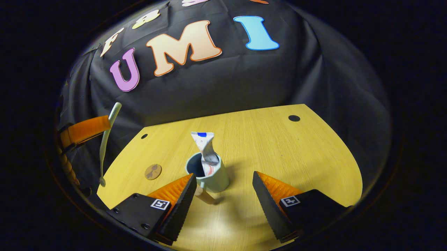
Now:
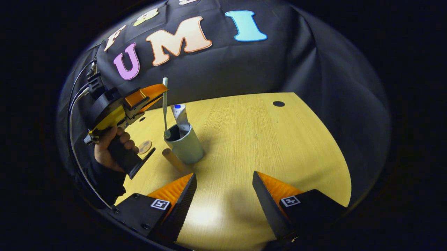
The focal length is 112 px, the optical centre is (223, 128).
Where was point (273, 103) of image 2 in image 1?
[289, 117]
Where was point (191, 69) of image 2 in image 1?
[198, 81]
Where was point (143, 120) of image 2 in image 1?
[145, 137]
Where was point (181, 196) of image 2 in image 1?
on the gripper
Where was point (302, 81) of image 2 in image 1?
[311, 91]
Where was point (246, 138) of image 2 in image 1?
[273, 161]
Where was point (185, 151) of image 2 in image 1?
[215, 184]
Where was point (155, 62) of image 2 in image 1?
[157, 72]
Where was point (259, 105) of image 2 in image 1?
[275, 120]
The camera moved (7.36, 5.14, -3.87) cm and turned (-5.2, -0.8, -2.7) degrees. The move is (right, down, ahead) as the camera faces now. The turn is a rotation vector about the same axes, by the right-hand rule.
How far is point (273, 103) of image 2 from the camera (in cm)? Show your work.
In image 1: (289, 117)
Lens distortion: too large to triangulate
Depth ≈ 47.0 cm
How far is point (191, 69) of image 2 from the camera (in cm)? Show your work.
In image 1: (198, 81)
Lens distortion: too large to triangulate
Depth ≈ 51.1 cm
